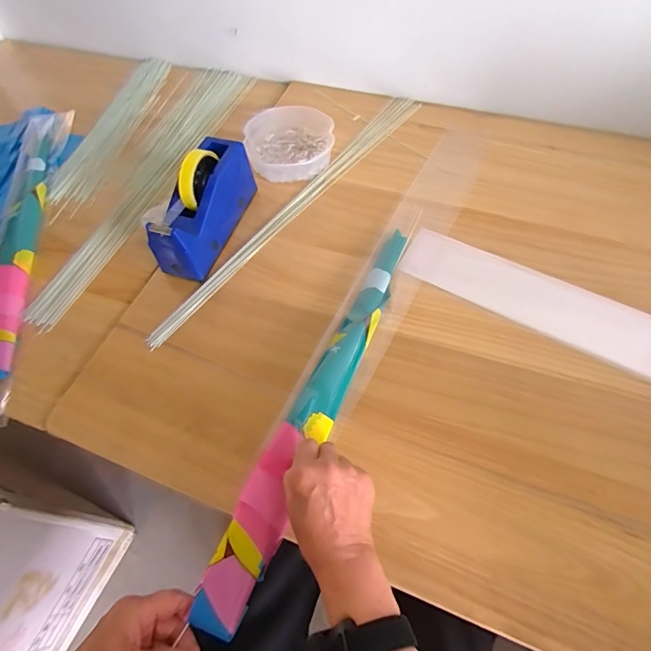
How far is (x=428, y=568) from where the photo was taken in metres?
0.405

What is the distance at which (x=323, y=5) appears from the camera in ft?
4.456

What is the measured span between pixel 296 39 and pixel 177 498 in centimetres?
153.4

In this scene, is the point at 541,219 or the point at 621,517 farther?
the point at 541,219

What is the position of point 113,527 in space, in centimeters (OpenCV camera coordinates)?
(-44.0, 41.7, 87.5)

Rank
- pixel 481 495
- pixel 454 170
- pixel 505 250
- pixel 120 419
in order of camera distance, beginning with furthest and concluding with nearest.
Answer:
pixel 454 170
pixel 505 250
pixel 120 419
pixel 481 495

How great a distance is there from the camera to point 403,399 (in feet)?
1.623

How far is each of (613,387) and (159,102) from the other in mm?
948

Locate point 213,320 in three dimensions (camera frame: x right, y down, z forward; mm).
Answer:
(-158, -7, 584)

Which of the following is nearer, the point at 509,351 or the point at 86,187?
the point at 509,351

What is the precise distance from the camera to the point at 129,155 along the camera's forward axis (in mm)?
780

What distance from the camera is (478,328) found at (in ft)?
1.826

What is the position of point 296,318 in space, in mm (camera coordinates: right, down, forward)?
(-41, -11, 577)

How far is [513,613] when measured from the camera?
15.08 inches

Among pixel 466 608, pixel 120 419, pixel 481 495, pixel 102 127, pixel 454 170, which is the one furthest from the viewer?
pixel 102 127

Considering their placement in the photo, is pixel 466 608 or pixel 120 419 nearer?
pixel 466 608

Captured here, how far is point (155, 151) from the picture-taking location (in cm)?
77.9

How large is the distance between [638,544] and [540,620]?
131 mm

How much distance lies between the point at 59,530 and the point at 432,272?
2.393 ft

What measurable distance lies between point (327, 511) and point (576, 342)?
1.302ft

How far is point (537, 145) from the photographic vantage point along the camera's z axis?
0.730 metres

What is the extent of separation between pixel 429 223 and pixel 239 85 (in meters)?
0.557

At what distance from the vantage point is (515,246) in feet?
2.018
